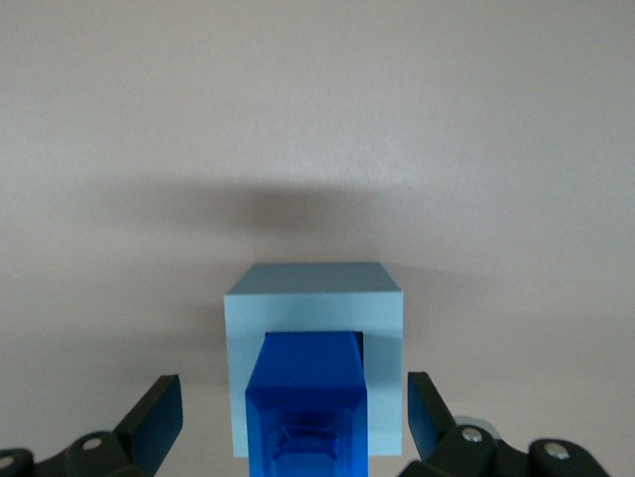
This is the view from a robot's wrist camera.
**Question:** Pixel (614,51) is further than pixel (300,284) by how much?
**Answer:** 0.042 m

